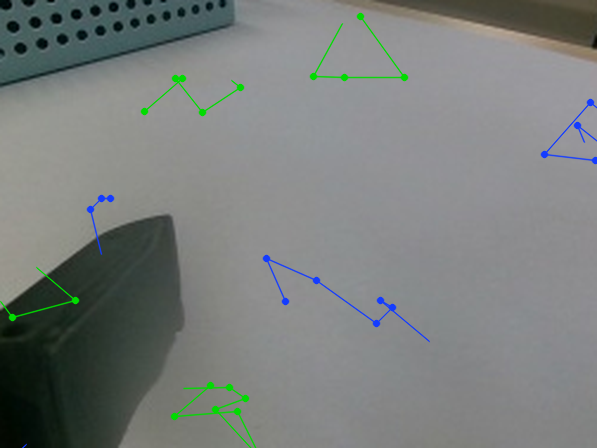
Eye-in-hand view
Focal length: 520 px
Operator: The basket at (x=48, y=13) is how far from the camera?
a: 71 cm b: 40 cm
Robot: b
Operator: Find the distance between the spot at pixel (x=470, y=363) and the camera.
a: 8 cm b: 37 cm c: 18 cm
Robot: c
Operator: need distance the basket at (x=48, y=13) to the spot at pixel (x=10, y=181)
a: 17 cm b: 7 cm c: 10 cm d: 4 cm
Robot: a
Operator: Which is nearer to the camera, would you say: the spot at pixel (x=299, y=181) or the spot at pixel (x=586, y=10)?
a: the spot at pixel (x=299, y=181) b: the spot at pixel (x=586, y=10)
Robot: a
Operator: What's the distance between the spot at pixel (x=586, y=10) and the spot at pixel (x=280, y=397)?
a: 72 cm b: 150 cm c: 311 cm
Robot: b
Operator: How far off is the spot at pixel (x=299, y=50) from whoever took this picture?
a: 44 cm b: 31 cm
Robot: a
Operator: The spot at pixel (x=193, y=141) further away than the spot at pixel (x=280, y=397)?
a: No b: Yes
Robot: b
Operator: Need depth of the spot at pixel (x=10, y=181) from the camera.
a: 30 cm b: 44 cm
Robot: a
